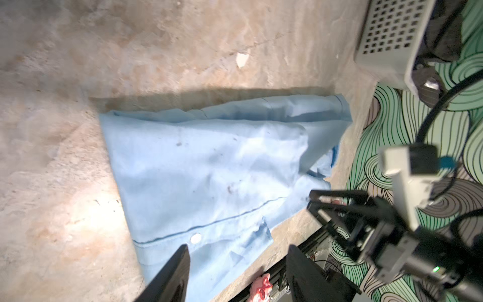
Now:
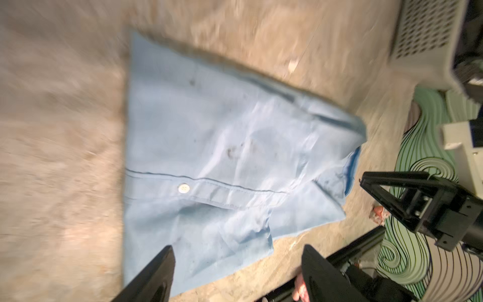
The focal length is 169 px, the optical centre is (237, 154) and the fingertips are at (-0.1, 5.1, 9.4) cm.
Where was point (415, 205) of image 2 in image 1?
[358, 234]
